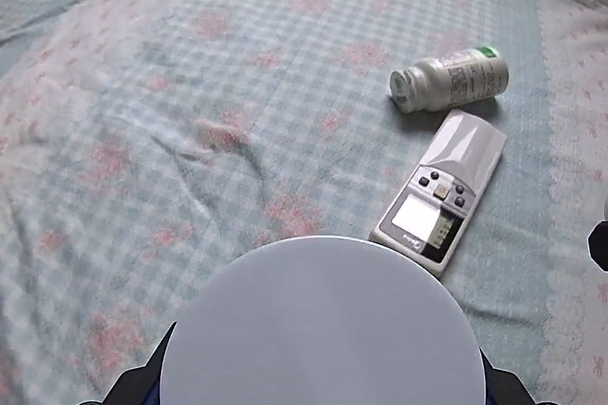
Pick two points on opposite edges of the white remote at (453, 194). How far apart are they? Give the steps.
Physical size: about 5.5 cm
Edges: (413, 172), (476, 207)
Size in the image = sqrt((476 - 413)^2 + (207 - 172)^2) = 72 px
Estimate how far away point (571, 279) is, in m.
0.289
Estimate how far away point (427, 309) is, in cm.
8.6
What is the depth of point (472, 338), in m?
0.084
